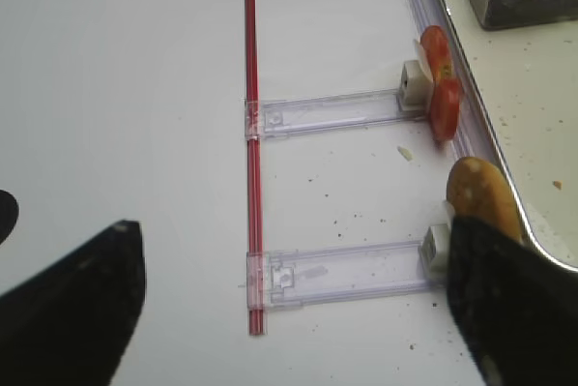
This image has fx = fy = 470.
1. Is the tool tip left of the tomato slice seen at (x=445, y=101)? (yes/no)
Yes
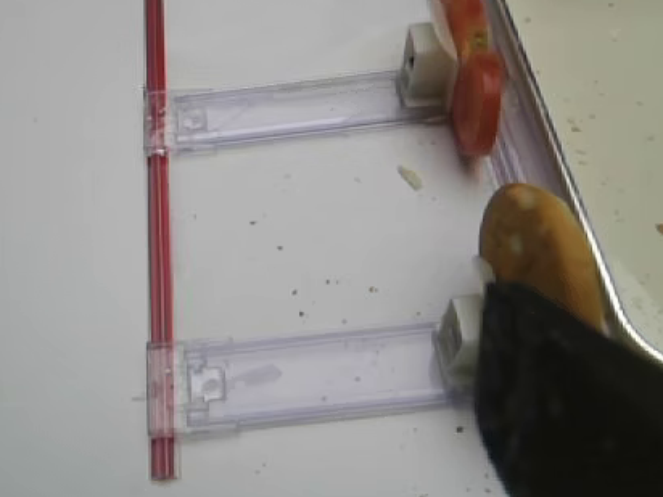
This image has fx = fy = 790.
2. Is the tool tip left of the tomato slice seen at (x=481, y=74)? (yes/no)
Yes
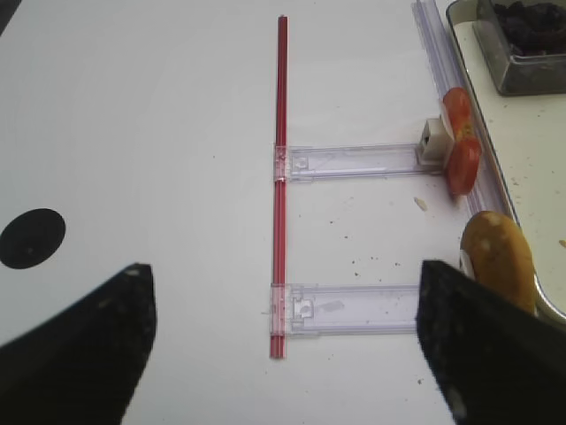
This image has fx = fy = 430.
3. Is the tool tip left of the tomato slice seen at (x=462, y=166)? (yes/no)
Yes
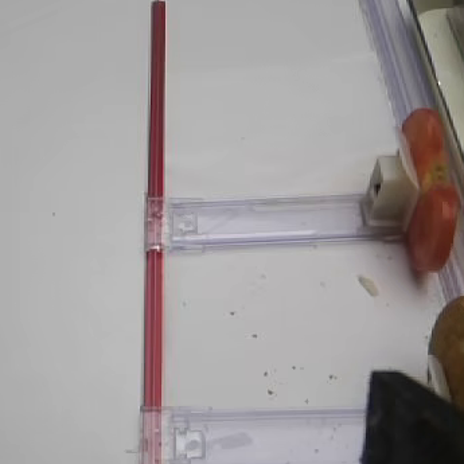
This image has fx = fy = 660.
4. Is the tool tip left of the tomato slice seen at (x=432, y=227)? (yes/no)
Yes
